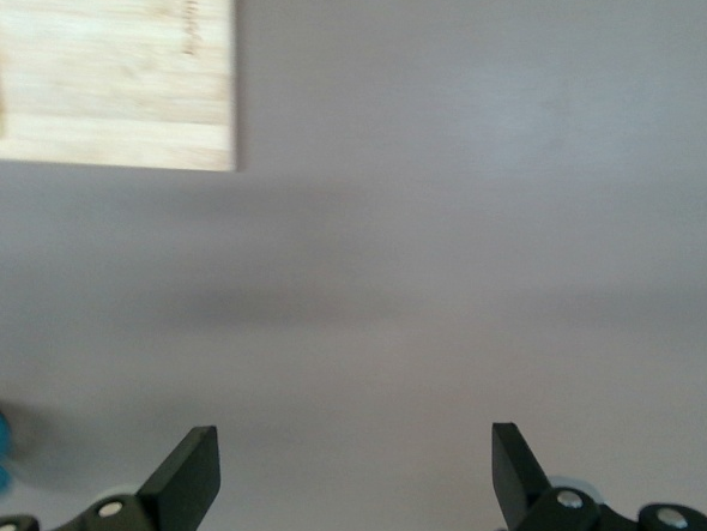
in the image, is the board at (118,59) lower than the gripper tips no
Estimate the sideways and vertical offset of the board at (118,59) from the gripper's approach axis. 19.4 centimeters left, then 19.3 centimeters up
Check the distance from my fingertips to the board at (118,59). 34.9 centimeters
